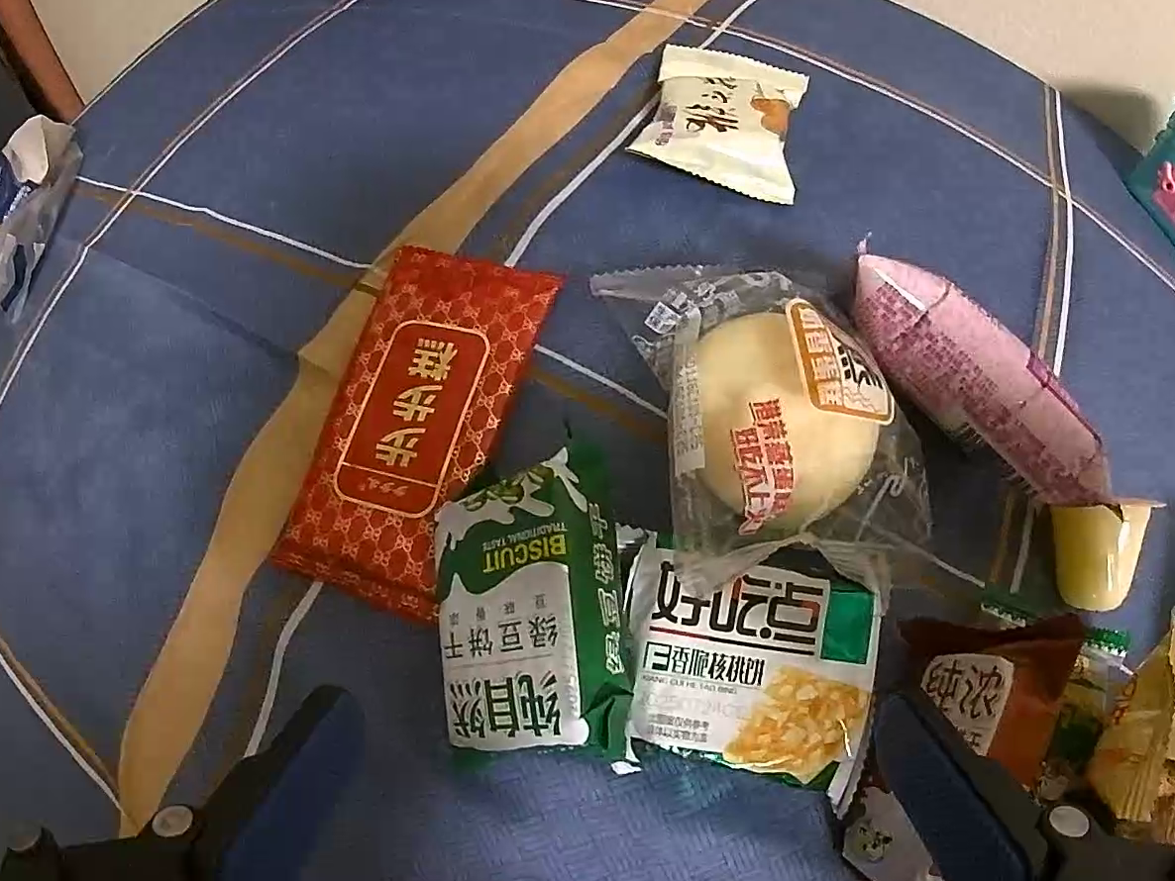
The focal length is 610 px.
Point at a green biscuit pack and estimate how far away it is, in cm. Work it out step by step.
Location: (520, 620)
Endpoints: (518, 471), (540, 748)
Size in pixels = √((540 − 518)² + (748 − 471)²) = 278 px
Physical size ≈ 6.1 cm
Distance from the camera = focal length × physical size ÷ size in pixels = 610 × 6.1 ÷ 278 = 13.4 cm
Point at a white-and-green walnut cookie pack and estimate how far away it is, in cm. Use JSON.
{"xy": [753, 670], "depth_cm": 13.5}
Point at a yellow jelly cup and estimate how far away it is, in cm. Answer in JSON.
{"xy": [1099, 555], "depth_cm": 14.5}
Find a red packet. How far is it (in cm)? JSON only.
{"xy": [410, 423], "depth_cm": 16.4}
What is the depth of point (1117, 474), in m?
0.177
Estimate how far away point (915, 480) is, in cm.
14.8
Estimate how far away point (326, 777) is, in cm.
8.4
